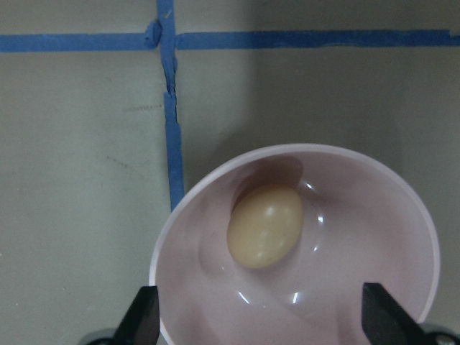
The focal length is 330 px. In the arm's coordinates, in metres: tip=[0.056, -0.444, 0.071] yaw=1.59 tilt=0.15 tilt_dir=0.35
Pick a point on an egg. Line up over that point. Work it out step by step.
Egg: pixel (264, 230)
Going straight down, the gripper lands at: (250, 255)
Offset right in the picture ≈ 0.008 m
Offset up in the picture ≈ 0.016 m
Picture right, in the arm's axes = (cos(yaw), sin(yaw)) = (cos(1.59), sin(1.59)) = (-0.019, 1.000)
Picture up, in the arm's axes = (-sin(yaw), cos(yaw)) = (-1.000, -0.019)
Move = offset right · picture right + offset up · picture up = 0.008 · (-0.019, 1.000) + 0.016 · (-1.000, -0.019) = (-0.016, 0.008) m
Target = tip + move = (0.056, -0.444) + (-0.016, 0.008) = (0.040, -0.436) m
Distance to move = √((-0.016)² + 0.008²) = 0.018 m
Lined up to begin with (within 0.02 m)? 0.018 < 0.02, so yes
